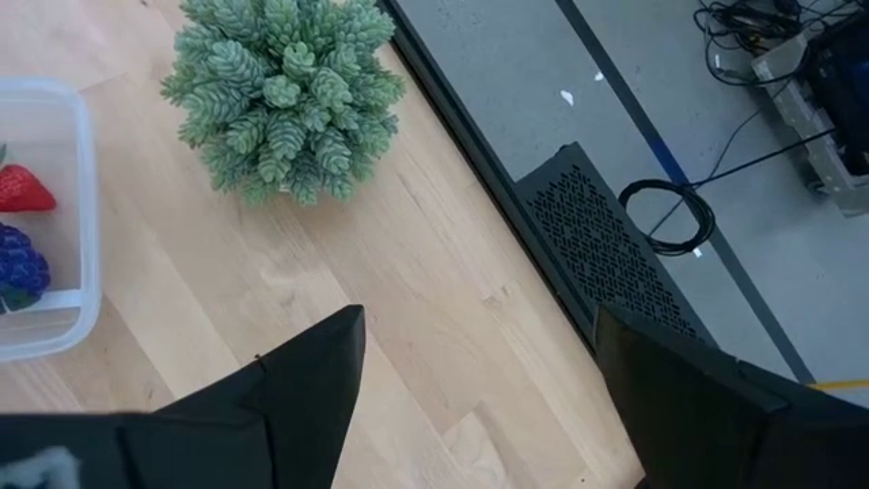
If the picture were rotated 90 degrees to the left, would the pale-green spiky ball sit below or above the strawberry near column 25, row 196?
Answer: above
Ranking the objects by how close they appear to the image's bottom edge, closest first, does the strawberry near column 25, row 196 rank above the pale-green spiky ball?
Answer: yes
In this frame rotated by 180 degrees, is the strawberry near column 25, row 196 to the right or left of the pale-green spiky ball?
Answer: right
